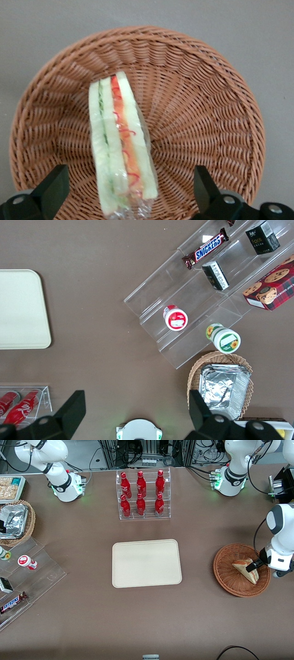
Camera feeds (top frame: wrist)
- wrist cam: the sandwich at (120, 142) above or below the jaws' center line, how far
In centimeters, please. Leave out the unit. Use signs: + is up.
= 0.8
- Can you tell me the distance from the gripper's fingers to the basket at (202, 108)? In centimeters, please. Leave out the unit.
= 15.2
- Before grasping the sandwich at (120, 142), does the gripper need to go left? (yes/no)
= yes
- In the approach direction, what's the distance between the fingertips and the sandwich at (120, 142)? In centimeters, please. Leave out the unit.
= 3.6
